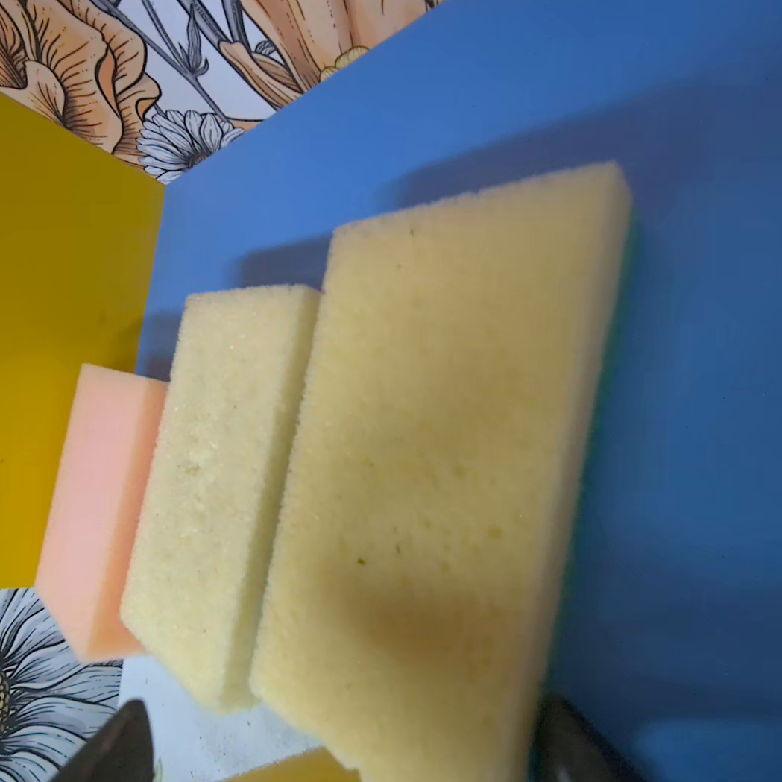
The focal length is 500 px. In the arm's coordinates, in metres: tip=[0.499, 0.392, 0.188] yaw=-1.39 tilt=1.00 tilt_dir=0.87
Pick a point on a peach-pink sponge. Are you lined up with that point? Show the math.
Peach-pink sponge: at (116, 411)
Spot straight below the gripper: (374, 715)
Offset right in the image ≈ -0.123 m
Offset up in the image ≈ 0.083 m
Image right, in the arm's axes = (cos(yaw), sin(yaw)) = (cos(-1.39), sin(-1.39)) = (0.180, -0.984)
Image up, in the arm's axes = (-sin(yaw), cos(yaw)) = (0.984, 0.180)
Move = offset right × image right + offset up × image up = -0.123 × (0.180, -0.984) + 0.083 × (0.984, 0.180) = (0.060, 0.136) m
Target = tip + move = (0.499, 0.392) + (0.060, 0.136) = (0.559, 0.528) m
Length of the move = √(0.060² + 0.136²) = 0.149 m
Lined up (within 0.02 m)? 0.149 ≥ 0.02, so no
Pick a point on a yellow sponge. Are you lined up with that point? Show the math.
Yellow sponge: at (470, 288)
Spot straight below the gripper: (374, 715)
Offset right in the image ≈ 0.028 m
Offset up in the image ≈ 0.077 m
Image right, in the arm's axes = (cos(yaw), sin(yaw)) = (cos(-1.39), sin(-1.39)) = (0.180, -0.984)
Image up, in the arm's axes = (-sin(yaw), cos(yaw)) = (0.984, 0.180)
Move = offset right × image right + offset up × image up = 0.028 × (0.180, -0.984) + 0.077 × (0.984, 0.180) = (0.081, -0.014) m
Target = tip + move = (0.499, 0.392) + (0.081, -0.014) = (0.580, 0.378) m
Length of the move = √(0.081² + (-0.014)²) = 0.082 m
Lined up (within 0.02 m)? 0.082 ≥ 0.02, so no
